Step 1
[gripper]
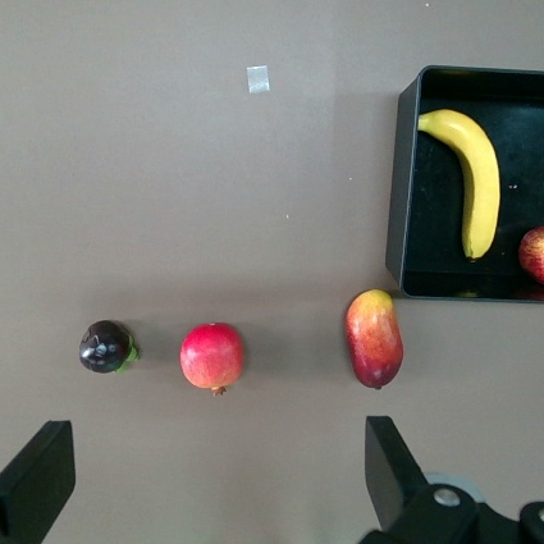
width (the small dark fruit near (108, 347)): 66 mm.
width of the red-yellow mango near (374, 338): 64 mm.
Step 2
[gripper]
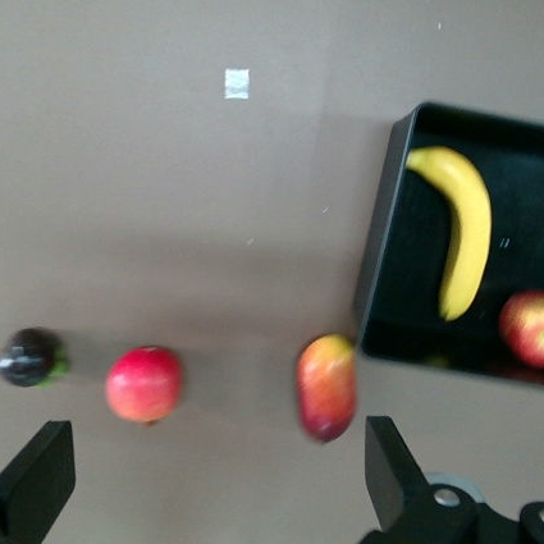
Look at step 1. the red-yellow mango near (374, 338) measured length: 113 mm.
